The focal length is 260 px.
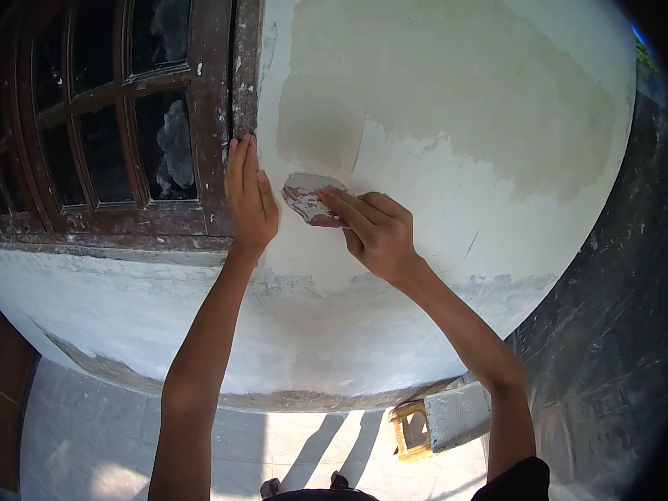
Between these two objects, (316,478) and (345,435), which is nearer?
(316,478)

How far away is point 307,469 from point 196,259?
124.2 cm

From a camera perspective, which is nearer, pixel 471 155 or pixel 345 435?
pixel 471 155

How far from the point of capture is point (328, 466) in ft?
3.255

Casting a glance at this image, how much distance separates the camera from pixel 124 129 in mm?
261

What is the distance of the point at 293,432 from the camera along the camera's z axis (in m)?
1.119

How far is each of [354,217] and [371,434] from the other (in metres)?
1.391

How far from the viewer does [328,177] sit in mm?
332

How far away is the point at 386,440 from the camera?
1132 mm

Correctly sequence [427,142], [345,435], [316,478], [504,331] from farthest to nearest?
[345,435] → [316,478] → [504,331] → [427,142]

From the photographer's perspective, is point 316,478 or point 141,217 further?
point 316,478

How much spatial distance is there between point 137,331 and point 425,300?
0.760 meters

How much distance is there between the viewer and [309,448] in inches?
41.81

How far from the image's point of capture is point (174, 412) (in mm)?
180

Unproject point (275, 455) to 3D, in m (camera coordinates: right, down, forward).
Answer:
(-0.279, 1.070, 0.996)

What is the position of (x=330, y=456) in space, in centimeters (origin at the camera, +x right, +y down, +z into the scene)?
(1.3, 108.8, 103.9)

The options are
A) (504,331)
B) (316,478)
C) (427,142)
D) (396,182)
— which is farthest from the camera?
(316,478)

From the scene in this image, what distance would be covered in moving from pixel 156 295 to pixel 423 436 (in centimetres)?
151.9

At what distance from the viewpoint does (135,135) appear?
279mm

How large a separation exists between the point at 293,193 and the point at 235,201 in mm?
95

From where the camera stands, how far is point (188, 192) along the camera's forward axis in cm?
37.0

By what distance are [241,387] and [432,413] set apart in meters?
0.818

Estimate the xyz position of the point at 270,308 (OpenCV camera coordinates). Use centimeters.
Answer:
(-13.1, 12.1, 51.6)
